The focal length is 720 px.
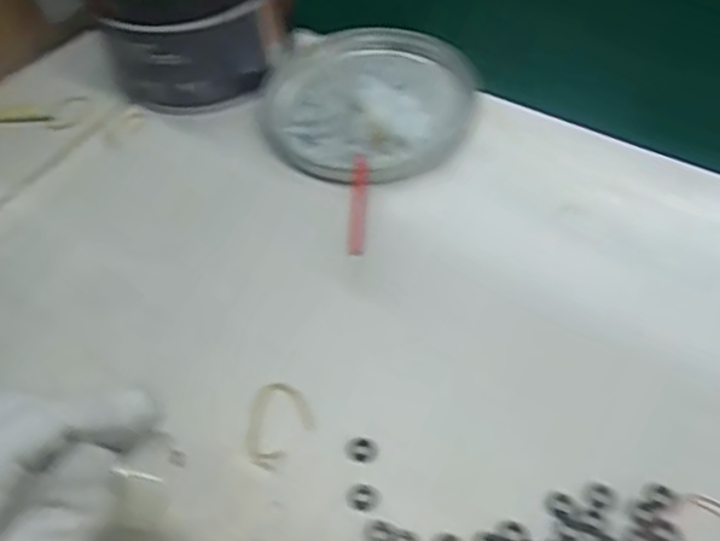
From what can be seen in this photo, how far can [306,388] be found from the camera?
0.33 m

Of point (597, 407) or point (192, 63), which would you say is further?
point (192, 63)

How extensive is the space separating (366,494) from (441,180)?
7.23 inches

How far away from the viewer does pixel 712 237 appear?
36.5 cm

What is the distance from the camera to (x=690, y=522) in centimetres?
28.2

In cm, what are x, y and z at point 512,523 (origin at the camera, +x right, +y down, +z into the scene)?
(6.1, 10.1, 28.7)

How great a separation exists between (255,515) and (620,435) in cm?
15.7

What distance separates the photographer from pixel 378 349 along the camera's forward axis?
0.35m

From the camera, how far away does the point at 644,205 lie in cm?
38.4

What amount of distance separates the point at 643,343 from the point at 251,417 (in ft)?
0.62

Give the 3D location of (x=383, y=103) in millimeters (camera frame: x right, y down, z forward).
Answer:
(14, -100, 428)

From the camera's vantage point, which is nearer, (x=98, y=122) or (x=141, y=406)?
(x=141, y=406)

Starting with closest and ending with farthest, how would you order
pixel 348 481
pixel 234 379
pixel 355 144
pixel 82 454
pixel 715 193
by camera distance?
1. pixel 82 454
2. pixel 348 481
3. pixel 234 379
4. pixel 715 193
5. pixel 355 144

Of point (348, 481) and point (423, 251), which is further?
point (423, 251)

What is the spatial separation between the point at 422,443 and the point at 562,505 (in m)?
0.06

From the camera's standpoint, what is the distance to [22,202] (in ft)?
1.35

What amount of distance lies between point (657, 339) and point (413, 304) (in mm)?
118

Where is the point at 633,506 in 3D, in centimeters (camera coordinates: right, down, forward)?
(11.0, 9.5, 28.8)

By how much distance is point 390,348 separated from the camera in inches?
13.70

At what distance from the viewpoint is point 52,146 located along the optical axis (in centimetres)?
44.0

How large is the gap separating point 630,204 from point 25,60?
0.41 m

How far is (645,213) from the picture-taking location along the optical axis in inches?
15.01

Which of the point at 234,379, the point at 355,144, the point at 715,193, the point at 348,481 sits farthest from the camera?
the point at 355,144
